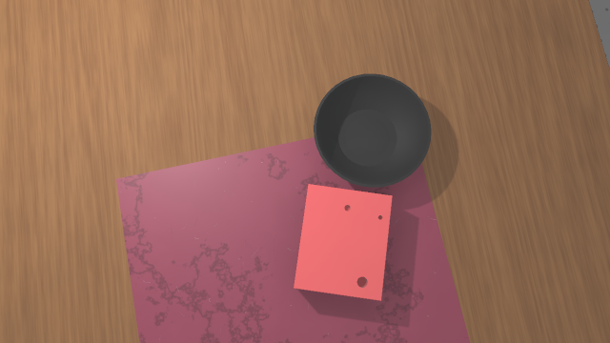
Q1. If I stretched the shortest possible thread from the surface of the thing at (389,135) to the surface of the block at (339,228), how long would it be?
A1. 0.006 m

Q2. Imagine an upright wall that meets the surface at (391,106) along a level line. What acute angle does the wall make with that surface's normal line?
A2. 44°

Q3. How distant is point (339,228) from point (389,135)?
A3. 0.136 m

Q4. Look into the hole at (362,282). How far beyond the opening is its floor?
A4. 0.013 m

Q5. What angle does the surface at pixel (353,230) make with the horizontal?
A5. 0°

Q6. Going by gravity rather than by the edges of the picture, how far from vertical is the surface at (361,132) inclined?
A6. 90°

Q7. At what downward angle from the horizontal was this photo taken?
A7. 80°

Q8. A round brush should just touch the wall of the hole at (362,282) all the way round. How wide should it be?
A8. 0.011 m

